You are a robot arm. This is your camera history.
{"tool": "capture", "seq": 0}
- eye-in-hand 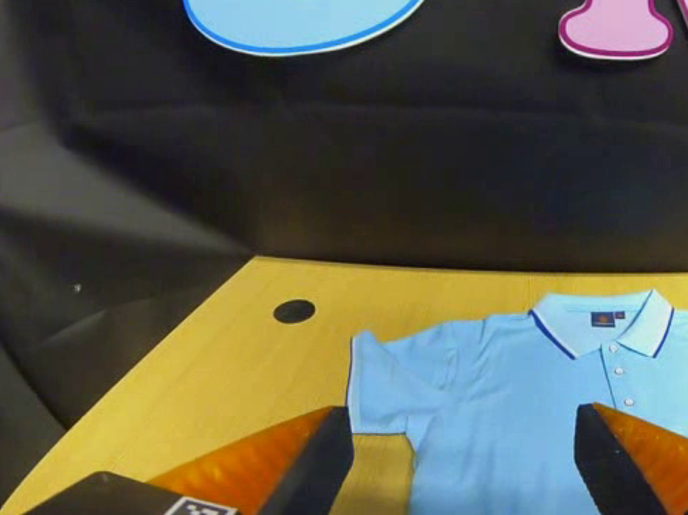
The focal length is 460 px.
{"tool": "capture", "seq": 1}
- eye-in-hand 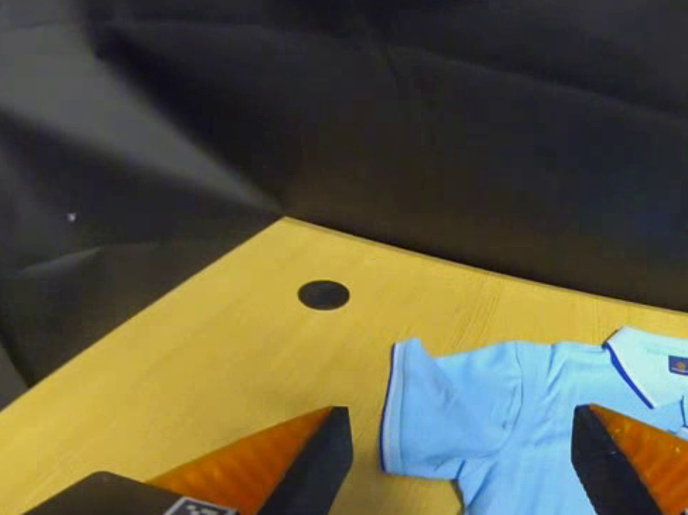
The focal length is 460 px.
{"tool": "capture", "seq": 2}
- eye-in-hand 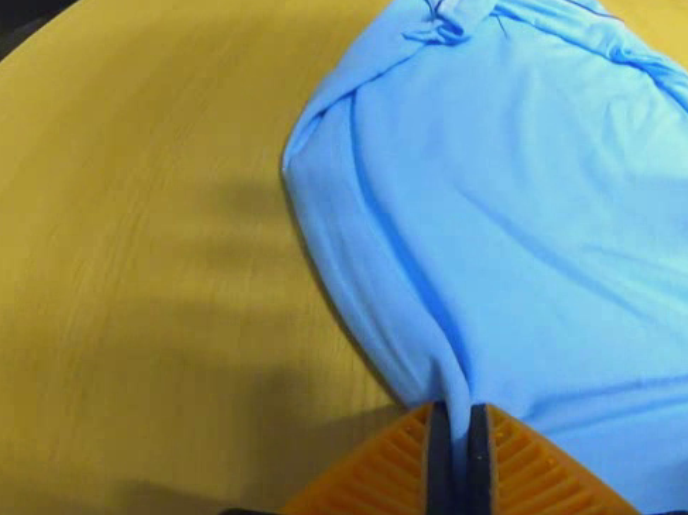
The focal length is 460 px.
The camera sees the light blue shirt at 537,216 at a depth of 19.3 centimetres.
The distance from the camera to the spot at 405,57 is 27.0 centimetres.
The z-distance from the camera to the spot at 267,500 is 13.7 centimetres.
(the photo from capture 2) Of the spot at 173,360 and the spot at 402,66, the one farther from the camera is the spot at 402,66.
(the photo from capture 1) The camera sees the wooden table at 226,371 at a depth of 34.4 centimetres.
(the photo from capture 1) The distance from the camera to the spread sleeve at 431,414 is 31.1 centimetres.
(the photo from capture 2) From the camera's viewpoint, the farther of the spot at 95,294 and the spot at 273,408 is the spot at 95,294.
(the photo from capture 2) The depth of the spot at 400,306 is 16.9 centimetres.
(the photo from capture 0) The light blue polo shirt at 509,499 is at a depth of 26.6 centimetres.
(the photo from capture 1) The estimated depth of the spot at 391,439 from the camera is 28.8 centimetres.
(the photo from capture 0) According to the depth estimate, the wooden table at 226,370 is 44.9 centimetres from the camera.
